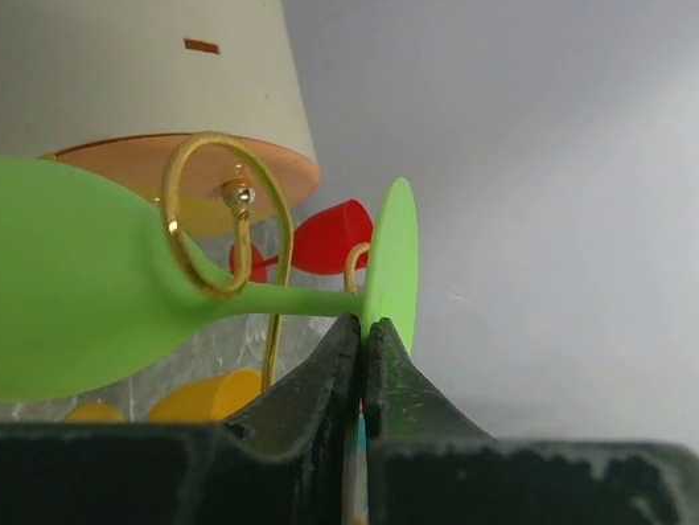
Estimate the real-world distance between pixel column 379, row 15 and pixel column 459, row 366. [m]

Just about 0.549 m.

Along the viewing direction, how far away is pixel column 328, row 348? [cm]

About 11.5 cm from the camera.

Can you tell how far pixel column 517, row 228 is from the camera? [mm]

818 mm.

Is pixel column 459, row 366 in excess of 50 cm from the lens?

yes

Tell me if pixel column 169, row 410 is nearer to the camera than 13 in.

no

